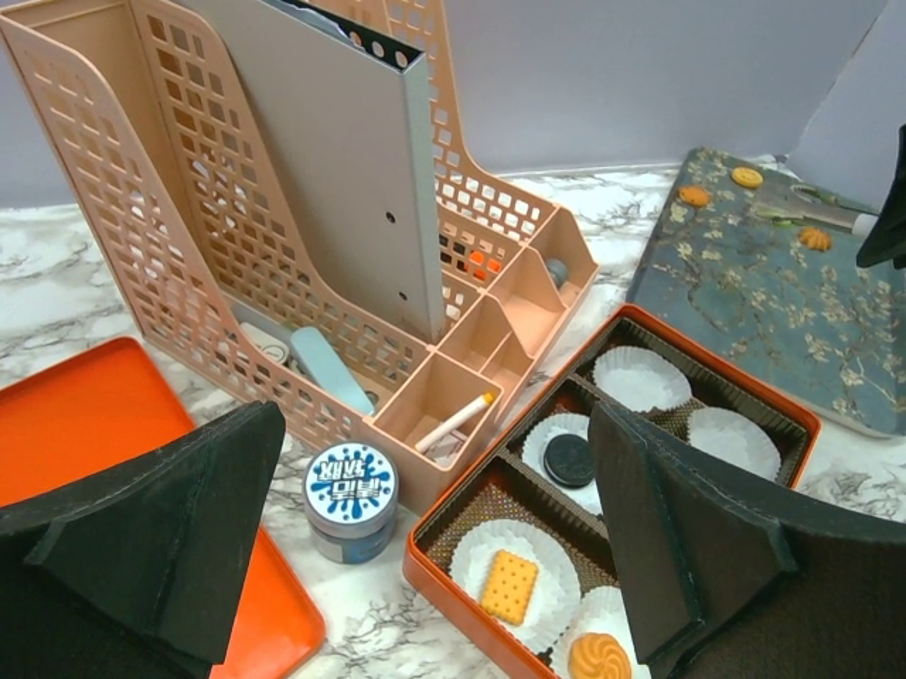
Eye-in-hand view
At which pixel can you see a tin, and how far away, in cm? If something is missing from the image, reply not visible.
(351, 495), 36.7 centimetres
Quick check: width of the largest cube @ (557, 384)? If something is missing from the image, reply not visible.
not visible
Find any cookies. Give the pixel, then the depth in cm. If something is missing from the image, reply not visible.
(746, 177), 81.9 centimetres
